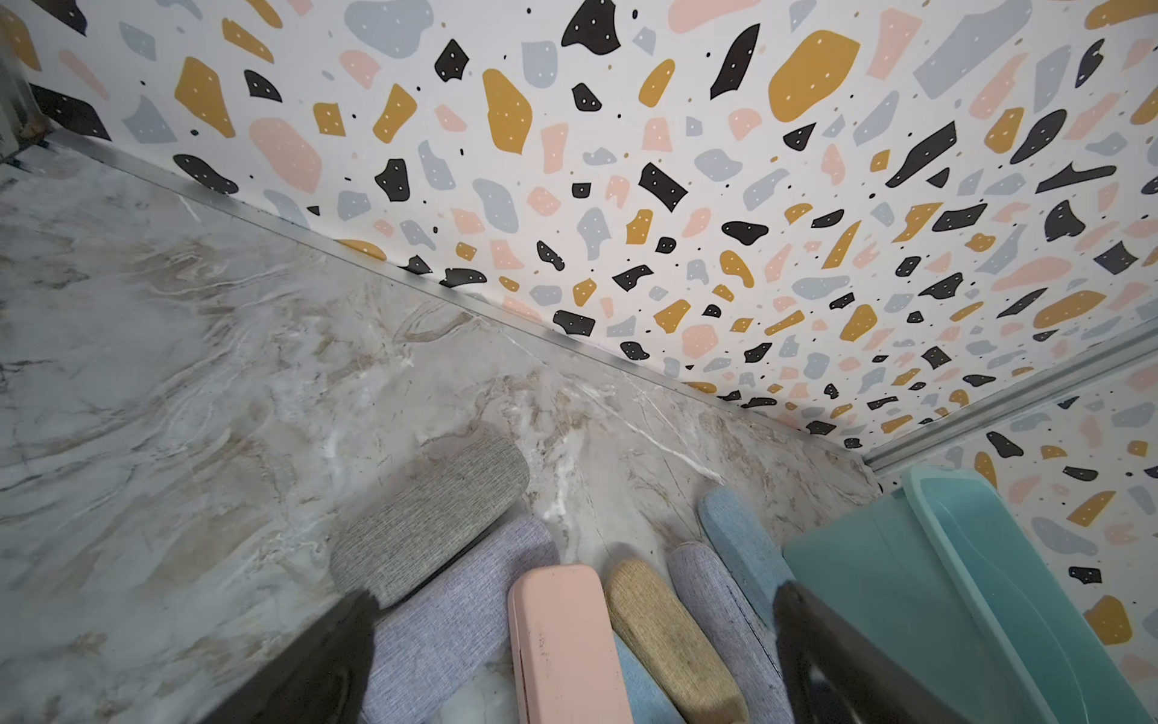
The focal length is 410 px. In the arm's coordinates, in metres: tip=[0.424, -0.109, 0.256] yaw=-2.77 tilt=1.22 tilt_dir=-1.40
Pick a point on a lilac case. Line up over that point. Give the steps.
Lilac case: at (463, 601)
Going straight down, the gripper lands at: (398, 689)
Offset right in the picture: about 0.030 m
Offset up in the picture: about 0.046 m
Picture right, in the arm's axes = (cos(yaw), sin(yaw)) = (cos(-2.77), sin(-2.77)) = (-0.932, -0.363)
Picture up, in the arm's axes = (-sin(yaw), cos(yaw)) = (0.363, -0.932)
Move = offset right * picture right + offset up * picture up = 0.030 * (-0.932, -0.363) + 0.046 * (0.363, -0.932) = (-0.011, -0.054) m
Target = tip + move = (0.424, -0.109) + (-0.011, -0.054) = (0.413, -0.163) m
Distance to move = sqrt((-0.011)^2 + (-0.054)^2) = 0.055 m
Already lined up (within 0.02 m)? 0.055 >= 0.02, so no
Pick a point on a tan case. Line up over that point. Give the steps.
Tan case: at (670, 638)
Going straight down, the gripper lands at: (398, 689)
Offset right in the picture: about 0.206 m
Offset up in the picture: about 0.039 m
Picture right, in the arm's axes = (cos(yaw), sin(yaw)) = (cos(-2.77), sin(-2.77)) = (-0.932, -0.363)
Picture up, in the arm's axes = (-sin(yaw), cos(yaw)) = (0.363, -0.932)
Move = offset right * picture right + offset up * picture up = 0.206 * (-0.932, -0.363) + 0.039 * (0.363, -0.932) = (-0.178, -0.111) m
Target = tip + move = (0.424, -0.109) + (-0.178, -0.111) = (0.246, -0.220) m
Distance to move = sqrt((-0.178)^2 + (-0.111)^2) = 0.210 m
Already lined up (within 0.02 m)? 0.210 >= 0.02, so no
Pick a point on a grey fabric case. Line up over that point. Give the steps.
Grey fabric case: at (433, 507)
Going straight down, the gripper lands at: (398, 689)
Offset right in the picture: about -0.003 m
Offset up in the picture: about 0.099 m
Picture right, in the arm's axes = (cos(yaw), sin(yaw)) = (cos(-2.77), sin(-2.77)) = (-0.932, -0.363)
Picture up, in the arm's axes = (-sin(yaw), cos(yaw)) = (0.363, -0.932)
Move = offset right * picture right + offset up * picture up = -0.003 * (-0.932, -0.363) + 0.099 * (0.363, -0.932) = (0.039, -0.091) m
Target = tip + move = (0.424, -0.109) + (0.039, -0.091) = (0.463, -0.200) m
Distance to move = sqrt(0.039^2 + (-0.091)^2) = 0.099 m
Already lined up (within 0.02 m)? 0.099 >= 0.02, so no
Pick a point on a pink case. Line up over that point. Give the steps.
Pink case: at (563, 638)
Going straight down, the gripper lands at: (398, 689)
Offset right in the picture: about 0.093 m
Offset up in the picture: about 0.027 m
Picture right, in the arm's axes = (cos(yaw), sin(yaw)) = (cos(-2.77), sin(-2.77)) = (-0.932, -0.363)
Picture up, in the arm's axes = (-sin(yaw), cos(yaw)) = (0.363, -0.932)
Move = offset right * picture right + offset up * picture up = 0.093 * (-0.932, -0.363) + 0.027 * (0.363, -0.932) = (-0.077, -0.059) m
Target = tip + move = (0.424, -0.109) + (-0.077, -0.059) = (0.347, -0.168) m
Distance to move = sqrt((-0.077)^2 + (-0.059)^2) = 0.097 m
Already lined up (within 0.02 m)? 0.097 >= 0.02, so no
